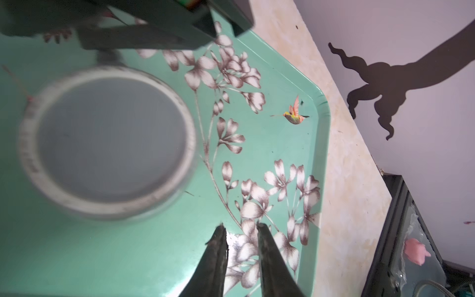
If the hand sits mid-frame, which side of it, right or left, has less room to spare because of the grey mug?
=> left
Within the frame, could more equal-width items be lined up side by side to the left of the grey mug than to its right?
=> no
